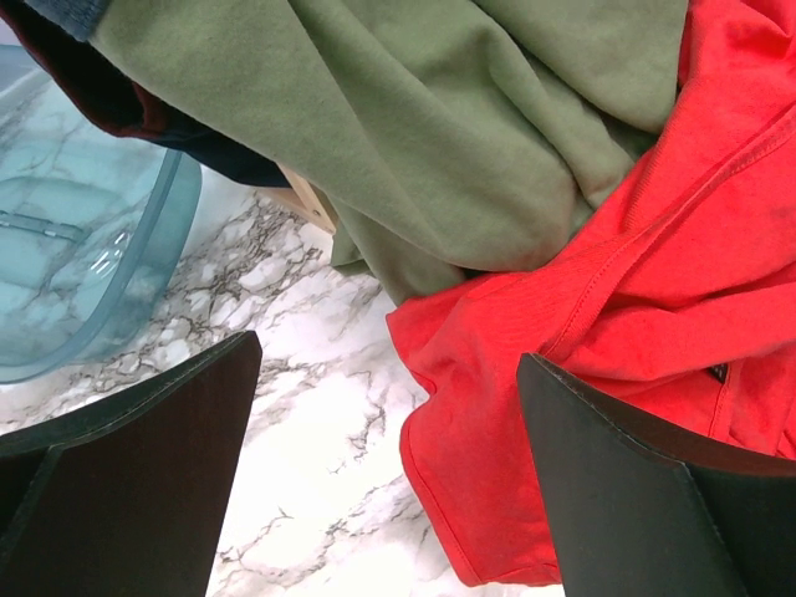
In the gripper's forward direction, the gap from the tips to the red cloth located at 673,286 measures 7.1 cm.
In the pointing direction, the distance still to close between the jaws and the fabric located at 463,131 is 8.8 cm.
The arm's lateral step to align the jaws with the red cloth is 13.4 cm to the right.
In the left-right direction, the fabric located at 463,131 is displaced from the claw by 3.0 cm to the right.
